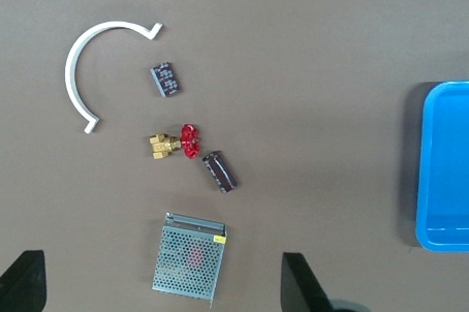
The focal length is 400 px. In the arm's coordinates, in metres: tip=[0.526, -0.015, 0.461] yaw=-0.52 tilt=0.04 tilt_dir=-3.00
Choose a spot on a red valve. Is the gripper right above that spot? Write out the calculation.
Red valve: pixel (190, 138)
Going straight down, the gripper lands at: (190, 133)
Gap right in the picture ≈ 0.000 m
Gap up in the picture ≈ -0.008 m
Picture right, in the arm's axes = (cos(yaw), sin(yaw)) = (cos(-0.52), sin(-0.52)) = (0.868, -0.497)
Picture up, in the arm's axes = (-sin(yaw), cos(yaw)) = (0.497, 0.868)
Move = gap right × picture right + gap up × picture up = 0.000 × (0.868, -0.497) + (-0.008) × (0.497, 0.868) = (-0.004, -0.007) m
New position = tip + move = (0.526, -0.015) + (-0.004, -0.007) = (0.522, -0.022) m
Length of the move = √((-0.004)² + (-0.007)²) = 0.008 m
Lined up (within 0.02 m)? 0.008 < 0.02, so yes
